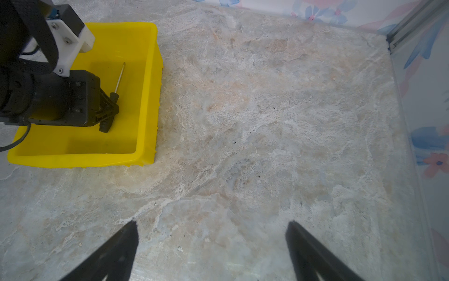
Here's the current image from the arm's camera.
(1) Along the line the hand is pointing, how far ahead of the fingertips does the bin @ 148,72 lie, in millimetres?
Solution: 213 millimetres
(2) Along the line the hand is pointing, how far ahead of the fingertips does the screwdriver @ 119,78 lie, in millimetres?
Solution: 292 millimetres
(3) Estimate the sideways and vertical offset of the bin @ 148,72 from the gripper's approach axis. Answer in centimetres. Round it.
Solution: left 10 centimetres / up 6 centimetres
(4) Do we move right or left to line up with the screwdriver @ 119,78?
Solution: left
